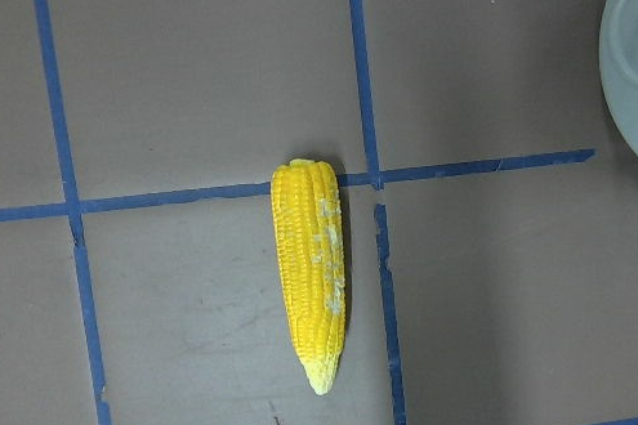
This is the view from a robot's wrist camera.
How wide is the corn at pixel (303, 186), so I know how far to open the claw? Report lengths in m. Approximately 0.048 meters.
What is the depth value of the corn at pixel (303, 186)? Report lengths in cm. Approximately 44.7 centimeters.
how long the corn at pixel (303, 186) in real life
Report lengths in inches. Approximately 7.4 inches.
